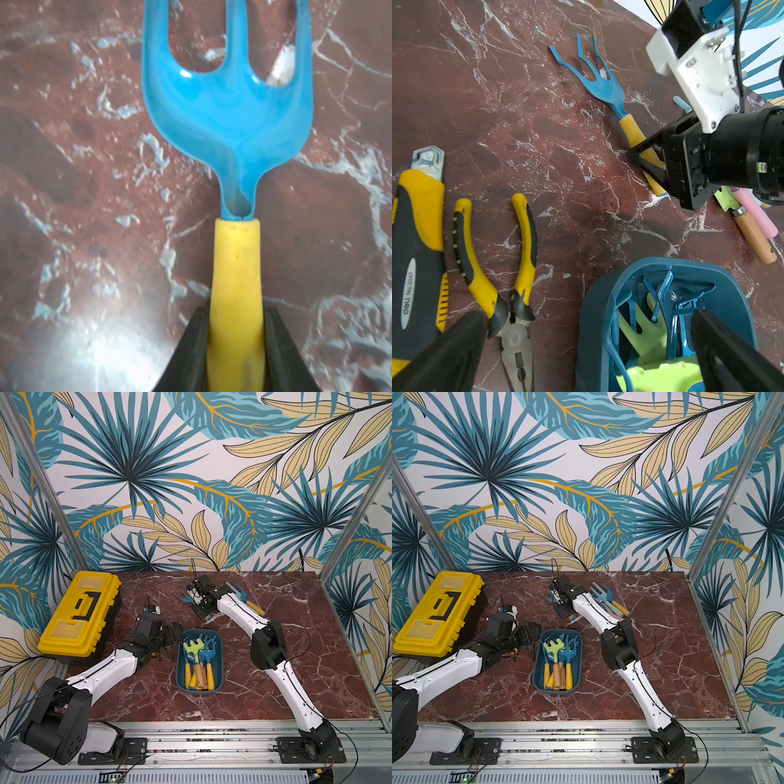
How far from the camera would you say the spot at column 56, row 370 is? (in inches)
Estimated at 4.2 in.
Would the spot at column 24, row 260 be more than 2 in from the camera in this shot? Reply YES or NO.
YES
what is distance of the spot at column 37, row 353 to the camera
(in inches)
The spot at column 37, row 353 sits about 4.3 in away.
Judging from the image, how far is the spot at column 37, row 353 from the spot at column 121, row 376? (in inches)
Just about 1.4 in.
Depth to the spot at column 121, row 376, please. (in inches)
Estimated at 4.2 in.
